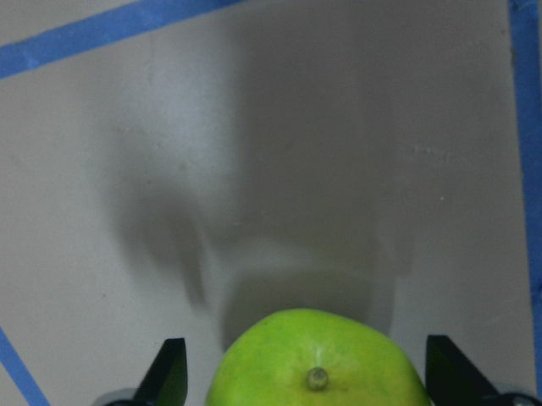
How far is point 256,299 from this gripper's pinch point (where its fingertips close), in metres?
0.03

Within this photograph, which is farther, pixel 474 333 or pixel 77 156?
pixel 474 333

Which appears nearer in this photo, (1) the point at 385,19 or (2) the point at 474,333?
(1) the point at 385,19

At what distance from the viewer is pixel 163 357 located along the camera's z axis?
0.424ft

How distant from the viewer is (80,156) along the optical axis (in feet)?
0.49

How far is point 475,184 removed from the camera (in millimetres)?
156

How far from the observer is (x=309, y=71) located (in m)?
0.14

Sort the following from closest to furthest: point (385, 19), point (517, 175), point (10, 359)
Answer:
1. point (385, 19)
2. point (517, 175)
3. point (10, 359)

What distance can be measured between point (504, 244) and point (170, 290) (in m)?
0.14

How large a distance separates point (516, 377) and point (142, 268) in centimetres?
18.5

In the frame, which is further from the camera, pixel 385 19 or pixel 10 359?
pixel 10 359

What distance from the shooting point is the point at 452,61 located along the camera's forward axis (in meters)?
0.14

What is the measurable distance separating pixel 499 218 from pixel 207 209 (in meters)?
0.12

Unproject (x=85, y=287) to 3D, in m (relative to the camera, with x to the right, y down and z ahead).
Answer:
(-0.080, 0.035, 0.168)

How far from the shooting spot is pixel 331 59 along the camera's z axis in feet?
0.46

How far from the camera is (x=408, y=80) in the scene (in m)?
0.14

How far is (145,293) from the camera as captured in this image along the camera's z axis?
17.0cm

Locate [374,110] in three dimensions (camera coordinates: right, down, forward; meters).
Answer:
(0.038, -0.035, 0.145)

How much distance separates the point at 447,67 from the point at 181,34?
9.5 centimetres

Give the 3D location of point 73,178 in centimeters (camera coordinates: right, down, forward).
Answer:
(-7.7, -1.0, 15.1)

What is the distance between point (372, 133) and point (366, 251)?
0.164 ft

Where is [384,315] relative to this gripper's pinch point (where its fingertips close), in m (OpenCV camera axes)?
(0.038, -0.007, 0.016)

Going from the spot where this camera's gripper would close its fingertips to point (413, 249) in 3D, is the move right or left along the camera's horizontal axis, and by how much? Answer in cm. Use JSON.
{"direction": "right", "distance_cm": 4.7}

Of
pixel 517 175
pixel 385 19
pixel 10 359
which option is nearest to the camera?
pixel 385 19

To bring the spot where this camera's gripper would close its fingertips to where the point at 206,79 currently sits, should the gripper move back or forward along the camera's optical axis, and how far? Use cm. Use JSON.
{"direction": "back", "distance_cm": 2.0}

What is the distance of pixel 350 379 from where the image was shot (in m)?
0.13

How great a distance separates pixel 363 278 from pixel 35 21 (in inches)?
6.16
